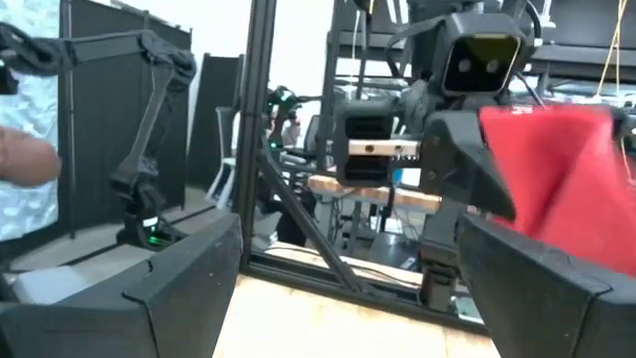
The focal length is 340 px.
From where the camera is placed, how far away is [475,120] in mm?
211

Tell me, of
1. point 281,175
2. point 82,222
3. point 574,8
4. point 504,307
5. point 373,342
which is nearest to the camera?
point 504,307

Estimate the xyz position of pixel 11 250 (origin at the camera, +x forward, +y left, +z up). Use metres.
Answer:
(2.140, 1.913, -0.445)

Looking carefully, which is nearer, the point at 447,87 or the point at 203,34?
the point at 447,87

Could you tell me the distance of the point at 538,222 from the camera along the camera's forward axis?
0.475 feet

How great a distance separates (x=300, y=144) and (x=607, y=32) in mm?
3565

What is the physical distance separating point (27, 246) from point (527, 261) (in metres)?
2.922

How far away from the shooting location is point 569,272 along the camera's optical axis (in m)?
0.066

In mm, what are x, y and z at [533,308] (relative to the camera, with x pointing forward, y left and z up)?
(72, -46, -27)

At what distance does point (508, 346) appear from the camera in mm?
81

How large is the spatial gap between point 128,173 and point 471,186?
26.17 inches

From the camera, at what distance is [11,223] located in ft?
6.886

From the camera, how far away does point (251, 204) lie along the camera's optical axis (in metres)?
0.616

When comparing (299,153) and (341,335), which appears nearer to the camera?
(341,335)

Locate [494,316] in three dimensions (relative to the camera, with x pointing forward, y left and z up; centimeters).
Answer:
(8.6, -4.5, -3.5)

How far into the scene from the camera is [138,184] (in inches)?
26.88

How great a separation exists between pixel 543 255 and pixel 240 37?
154.31 inches

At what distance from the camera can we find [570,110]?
13.6 centimetres

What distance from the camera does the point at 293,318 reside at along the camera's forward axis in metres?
0.525

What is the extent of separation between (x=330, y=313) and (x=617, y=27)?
4473 millimetres

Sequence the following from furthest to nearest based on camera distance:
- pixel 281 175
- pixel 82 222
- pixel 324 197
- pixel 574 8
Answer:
1. pixel 574 8
2. pixel 82 222
3. pixel 324 197
4. pixel 281 175

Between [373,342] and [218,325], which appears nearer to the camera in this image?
[218,325]

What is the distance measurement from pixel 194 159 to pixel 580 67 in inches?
175.09
